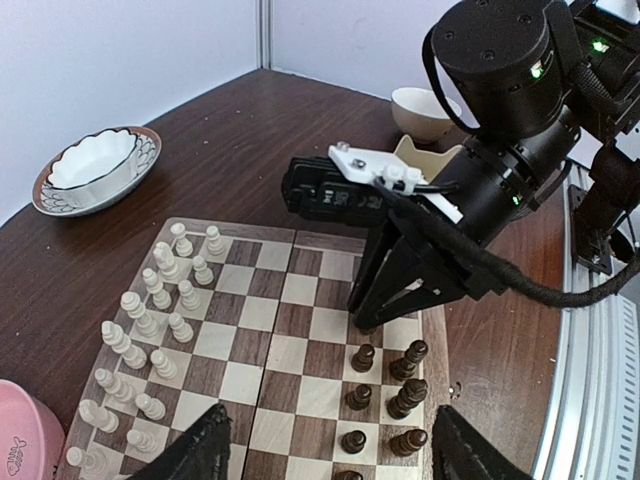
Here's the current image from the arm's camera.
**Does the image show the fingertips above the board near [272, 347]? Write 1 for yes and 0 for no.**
0

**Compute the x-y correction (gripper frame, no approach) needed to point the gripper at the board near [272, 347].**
left: 1.8 in; down: 3.3 in

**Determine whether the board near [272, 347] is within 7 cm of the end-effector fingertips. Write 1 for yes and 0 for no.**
0

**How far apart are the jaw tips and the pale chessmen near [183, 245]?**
9.9 in

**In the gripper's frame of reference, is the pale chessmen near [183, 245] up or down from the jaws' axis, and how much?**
down: 1.2 in

